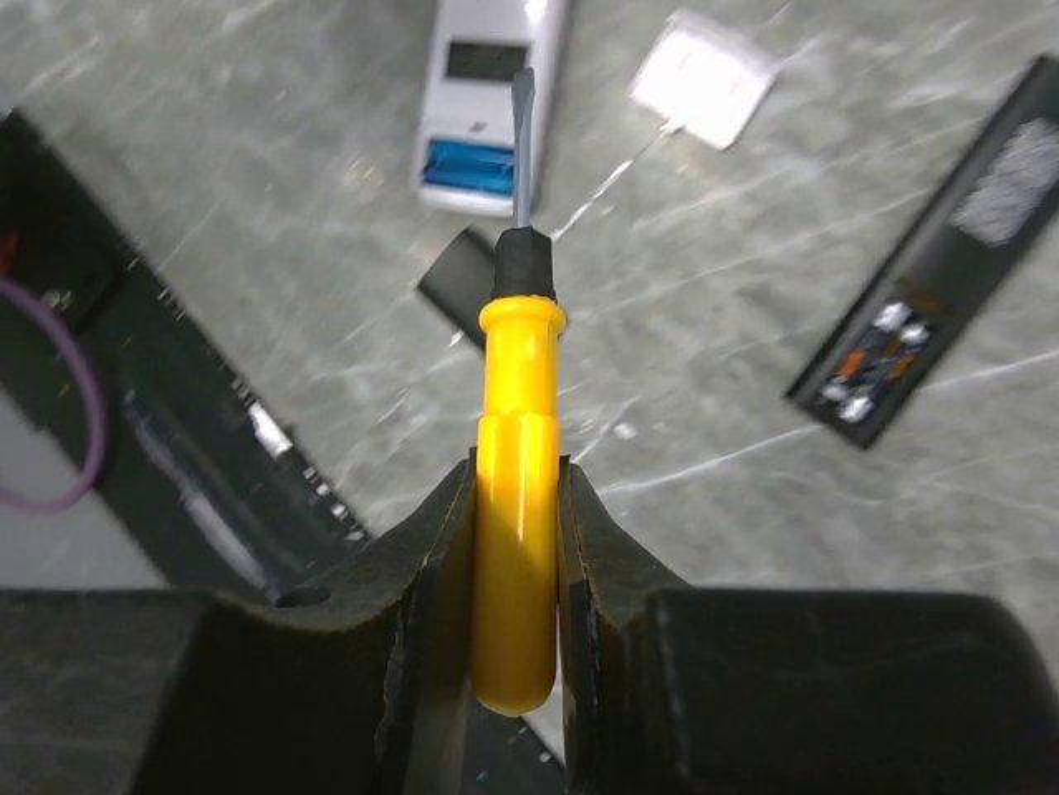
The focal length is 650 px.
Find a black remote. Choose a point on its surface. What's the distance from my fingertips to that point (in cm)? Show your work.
Where the fingertips would meet: pixel (518, 475), depth ≈ 14.9 cm
Black remote: pixel (960, 232), depth ≈ 23.8 cm
Ahead = object depth - fingertip depth = 23.8 - 14.9 = 8.9 cm
Right of the fingertips ≈ 16.0 cm
Down from the fingertips ≈ -7.8 cm
Distance = √(ahead² + right² + down²) = √(8.9² + 16.0² + (-7.8)²) = 19.9 cm
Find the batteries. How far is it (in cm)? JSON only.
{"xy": [864, 366], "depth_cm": 25.2}
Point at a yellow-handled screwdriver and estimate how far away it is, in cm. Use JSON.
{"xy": [517, 381], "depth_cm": 12.7}
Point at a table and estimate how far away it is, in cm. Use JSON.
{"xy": [745, 547], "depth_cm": 28.3}
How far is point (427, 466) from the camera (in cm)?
31.9
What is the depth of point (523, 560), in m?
0.12
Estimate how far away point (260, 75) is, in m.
0.32
